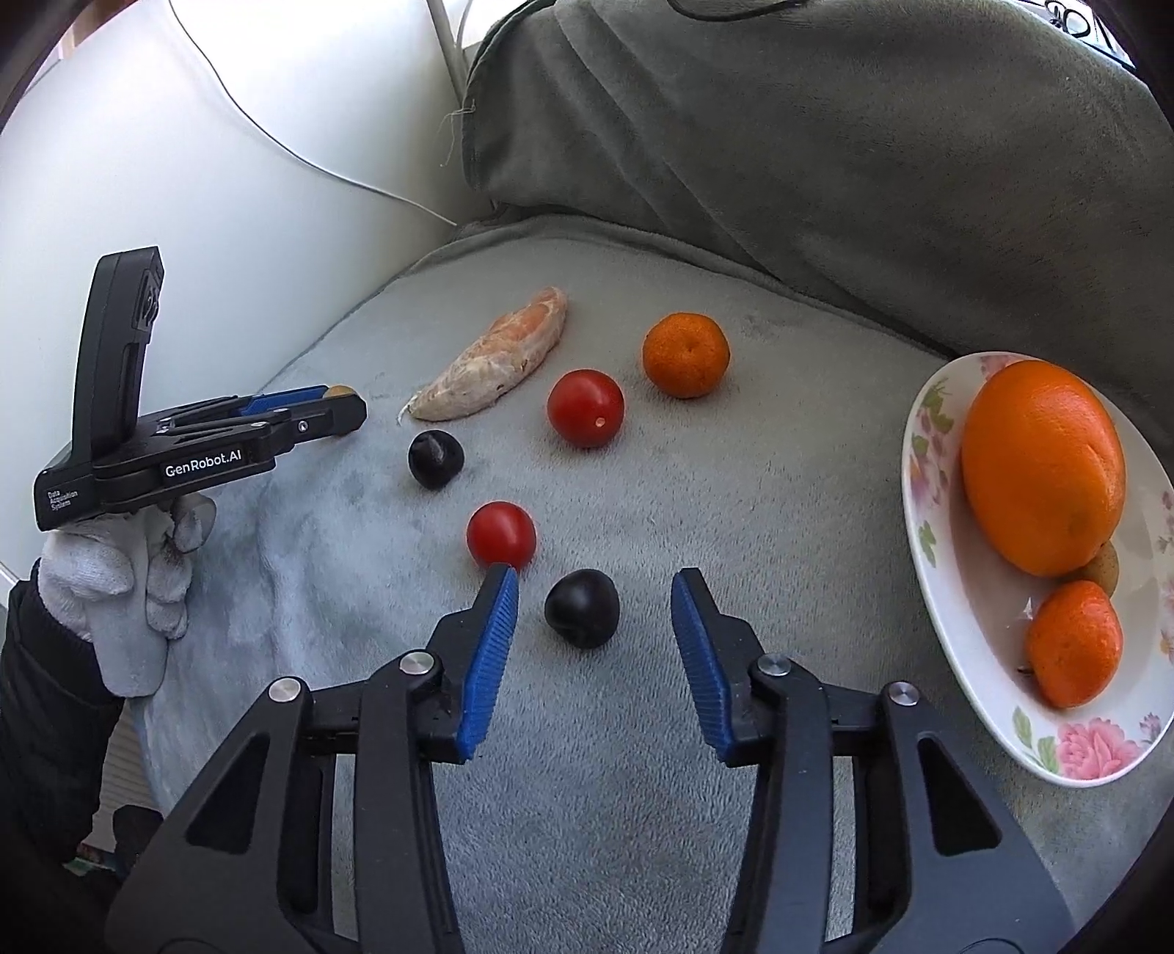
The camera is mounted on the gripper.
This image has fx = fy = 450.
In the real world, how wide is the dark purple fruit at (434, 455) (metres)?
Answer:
0.024 metres.
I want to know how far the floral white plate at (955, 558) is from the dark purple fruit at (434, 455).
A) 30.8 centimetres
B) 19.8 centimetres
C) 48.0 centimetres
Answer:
B
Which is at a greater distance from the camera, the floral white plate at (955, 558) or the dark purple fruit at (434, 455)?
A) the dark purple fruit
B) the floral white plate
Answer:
A
